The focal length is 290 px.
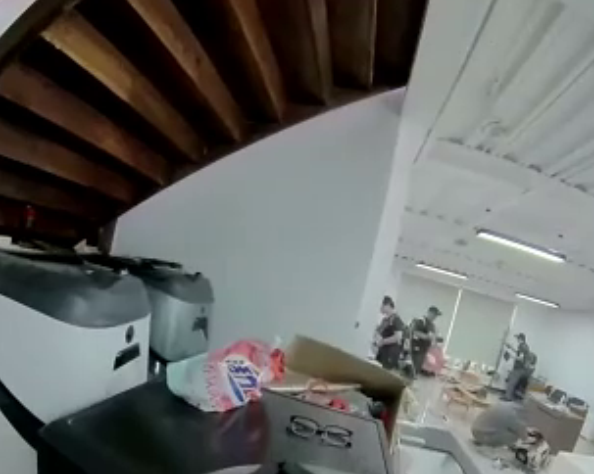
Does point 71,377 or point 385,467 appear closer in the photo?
point 385,467

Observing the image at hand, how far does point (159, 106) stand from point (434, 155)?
2.06m

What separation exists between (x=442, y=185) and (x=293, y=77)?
90.33 inches

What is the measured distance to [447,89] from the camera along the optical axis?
1545 mm

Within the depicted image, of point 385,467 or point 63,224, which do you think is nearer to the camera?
point 385,467

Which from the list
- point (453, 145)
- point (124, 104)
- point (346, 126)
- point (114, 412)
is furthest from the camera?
point (453, 145)

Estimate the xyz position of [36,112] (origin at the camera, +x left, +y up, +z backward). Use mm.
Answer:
(1026, 573, -971)

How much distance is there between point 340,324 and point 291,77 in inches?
57.18

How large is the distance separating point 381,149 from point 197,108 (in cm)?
109.4

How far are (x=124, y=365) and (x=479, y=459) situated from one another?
3980 millimetres

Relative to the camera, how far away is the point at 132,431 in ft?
1.30

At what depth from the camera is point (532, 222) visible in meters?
3.14

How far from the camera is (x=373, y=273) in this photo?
6.203ft

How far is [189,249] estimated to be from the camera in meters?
1.88

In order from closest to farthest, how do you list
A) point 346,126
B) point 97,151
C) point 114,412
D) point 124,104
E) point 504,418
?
point 114,412, point 124,104, point 97,151, point 346,126, point 504,418

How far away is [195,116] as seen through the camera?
1633mm

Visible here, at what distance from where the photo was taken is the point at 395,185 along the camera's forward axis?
1.99m

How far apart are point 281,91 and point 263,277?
1.09 metres

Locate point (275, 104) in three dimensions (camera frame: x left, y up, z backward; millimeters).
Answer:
(115, 749, -1677)

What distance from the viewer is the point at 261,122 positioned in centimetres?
187.3

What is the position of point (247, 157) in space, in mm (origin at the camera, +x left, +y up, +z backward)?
(303, 508, -1899)

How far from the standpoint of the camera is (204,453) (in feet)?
1.30

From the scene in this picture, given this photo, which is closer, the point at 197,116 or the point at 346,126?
the point at 197,116
